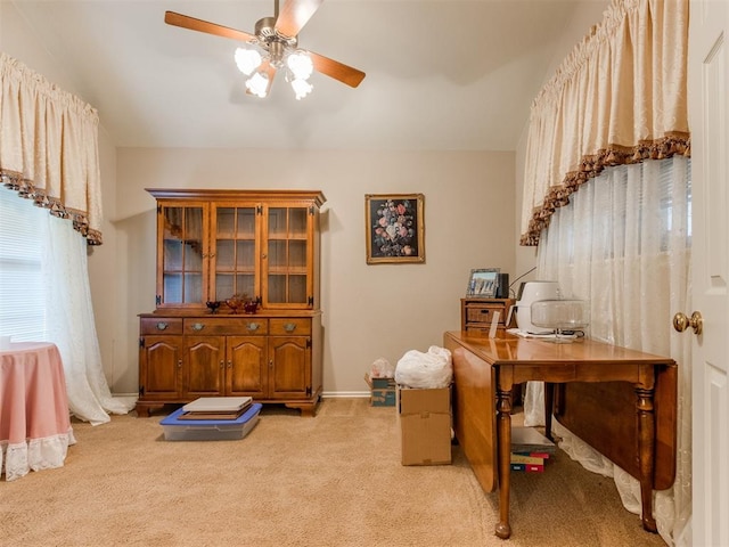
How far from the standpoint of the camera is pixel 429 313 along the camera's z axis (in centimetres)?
354

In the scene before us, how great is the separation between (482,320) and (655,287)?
1460 millimetres

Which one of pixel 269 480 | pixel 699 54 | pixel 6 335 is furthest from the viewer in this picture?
pixel 6 335

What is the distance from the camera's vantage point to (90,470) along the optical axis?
208 cm

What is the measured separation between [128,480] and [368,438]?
1340mm

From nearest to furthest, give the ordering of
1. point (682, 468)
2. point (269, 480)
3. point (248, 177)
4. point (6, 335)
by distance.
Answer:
point (682, 468) → point (269, 480) → point (6, 335) → point (248, 177)

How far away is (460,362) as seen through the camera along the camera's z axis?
2.09 meters

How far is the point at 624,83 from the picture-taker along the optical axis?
1.76 metres

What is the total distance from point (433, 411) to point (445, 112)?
94.5 inches

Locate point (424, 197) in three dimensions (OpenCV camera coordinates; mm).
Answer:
(548, -694, 3564)

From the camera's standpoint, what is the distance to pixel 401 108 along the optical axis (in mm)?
3215

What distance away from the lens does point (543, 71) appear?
289 centimetres

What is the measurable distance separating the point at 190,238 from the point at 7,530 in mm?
2114

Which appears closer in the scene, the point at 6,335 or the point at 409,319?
the point at 6,335

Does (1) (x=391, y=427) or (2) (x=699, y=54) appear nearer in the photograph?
(2) (x=699, y=54)

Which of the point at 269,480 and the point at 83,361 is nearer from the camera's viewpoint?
the point at 269,480

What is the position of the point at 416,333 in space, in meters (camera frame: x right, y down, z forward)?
(0.47, 0.54, 3.54)

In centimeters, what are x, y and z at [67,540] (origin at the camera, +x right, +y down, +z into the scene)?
(-113, 102, 149)

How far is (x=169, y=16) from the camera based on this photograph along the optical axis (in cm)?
184

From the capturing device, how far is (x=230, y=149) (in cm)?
355

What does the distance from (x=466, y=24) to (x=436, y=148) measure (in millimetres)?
1086

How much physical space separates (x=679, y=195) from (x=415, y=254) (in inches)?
86.1

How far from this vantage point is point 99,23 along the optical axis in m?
2.65
